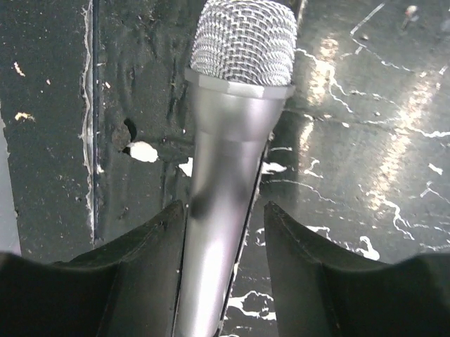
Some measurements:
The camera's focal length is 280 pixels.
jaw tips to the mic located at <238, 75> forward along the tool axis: 1.5 cm
